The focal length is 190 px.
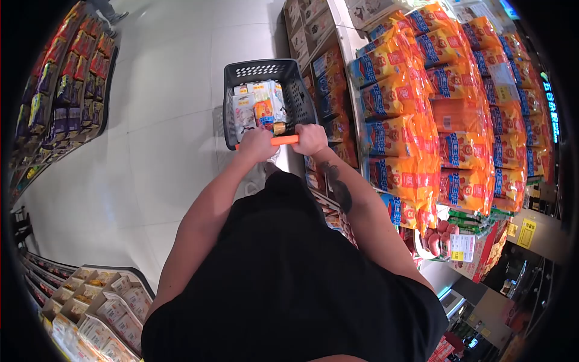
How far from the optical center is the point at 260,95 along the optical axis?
1015mm

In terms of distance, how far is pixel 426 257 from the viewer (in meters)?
0.567

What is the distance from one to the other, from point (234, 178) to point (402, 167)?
454mm

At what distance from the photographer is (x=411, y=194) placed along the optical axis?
1.486 ft

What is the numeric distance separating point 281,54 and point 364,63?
103.6 cm

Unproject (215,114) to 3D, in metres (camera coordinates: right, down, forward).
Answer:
(-0.564, -0.549, 1.229)

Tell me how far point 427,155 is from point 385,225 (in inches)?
13.28

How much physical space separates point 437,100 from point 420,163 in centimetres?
25.0

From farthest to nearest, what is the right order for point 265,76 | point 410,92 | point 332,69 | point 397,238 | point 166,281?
point 265,76, point 332,69, point 410,92, point 397,238, point 166,281

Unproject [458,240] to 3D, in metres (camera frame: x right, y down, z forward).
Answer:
(0.554, 0.177, 0.403)

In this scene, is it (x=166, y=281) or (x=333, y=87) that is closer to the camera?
(x=166, y=281)

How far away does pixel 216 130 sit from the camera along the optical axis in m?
1.243

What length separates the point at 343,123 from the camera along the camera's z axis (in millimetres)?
744

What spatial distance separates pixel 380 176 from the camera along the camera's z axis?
1.810 feet

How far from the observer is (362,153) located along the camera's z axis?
24.25 inches

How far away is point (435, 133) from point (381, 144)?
0.205 metres

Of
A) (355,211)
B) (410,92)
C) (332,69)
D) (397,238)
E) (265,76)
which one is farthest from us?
(265,76)

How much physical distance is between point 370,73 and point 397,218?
1.669ft

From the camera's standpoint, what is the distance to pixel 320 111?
3.008 feet

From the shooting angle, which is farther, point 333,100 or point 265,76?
point 265,76

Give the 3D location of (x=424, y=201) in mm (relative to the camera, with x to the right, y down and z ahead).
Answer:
(420, 43, 471)

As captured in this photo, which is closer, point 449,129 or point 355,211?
point 355,211

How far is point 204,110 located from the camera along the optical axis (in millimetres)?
1161
